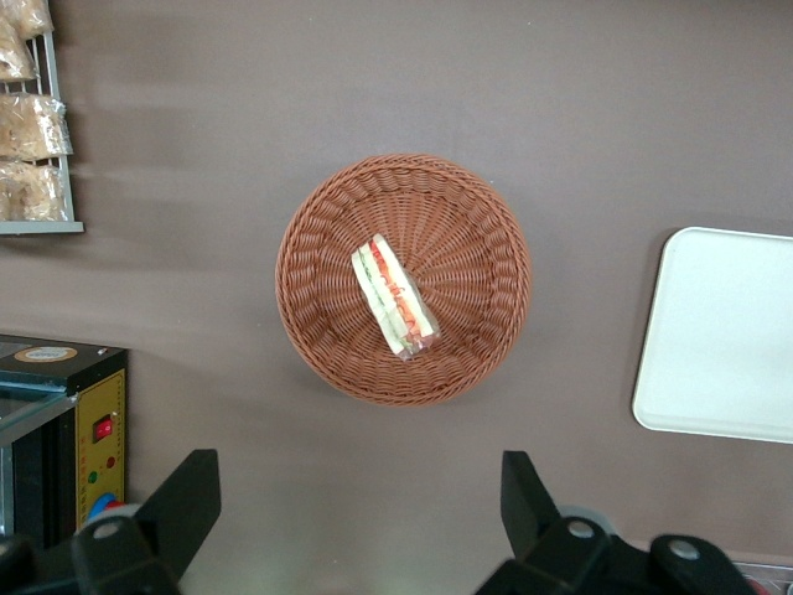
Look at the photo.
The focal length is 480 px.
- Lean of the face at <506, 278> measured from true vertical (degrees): 30
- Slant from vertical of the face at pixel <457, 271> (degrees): 89
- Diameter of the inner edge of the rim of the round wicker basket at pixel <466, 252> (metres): 0.273
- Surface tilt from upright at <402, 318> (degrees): 50
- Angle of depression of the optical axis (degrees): 81
